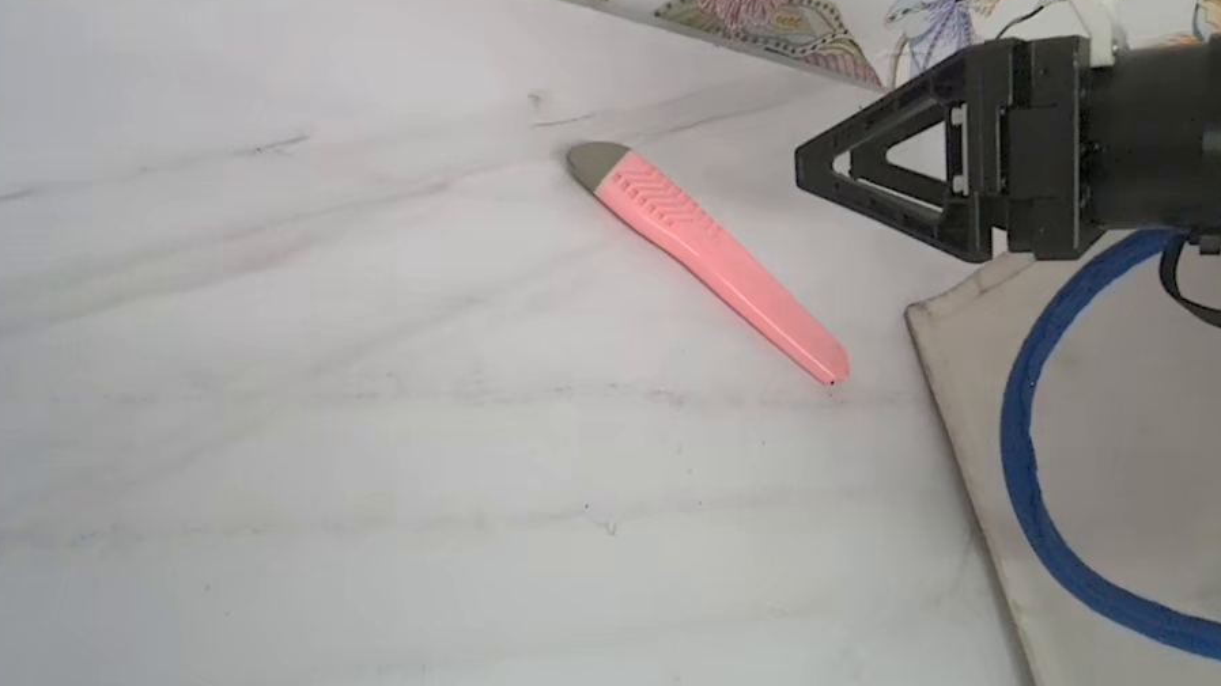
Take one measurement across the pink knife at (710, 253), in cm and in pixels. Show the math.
Physical span ≈ 15.5 cm
Opposite edges: (580, 145), (847, 368)
Span in the image = √((847 - 580)² + (368 - 145)²) = 348 px
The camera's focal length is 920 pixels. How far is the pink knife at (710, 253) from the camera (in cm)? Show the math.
Distance = focal length × physical span / span in the image = 920 × 15.5 / 348 = 41.0 cm
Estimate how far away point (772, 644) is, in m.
0.330
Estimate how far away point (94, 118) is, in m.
0.304
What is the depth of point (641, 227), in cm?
40.6
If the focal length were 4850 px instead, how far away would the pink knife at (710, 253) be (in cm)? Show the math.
Distance = focal length × physical span / span in the image = 4850 × 15.5 / 348 = 216.0 cm
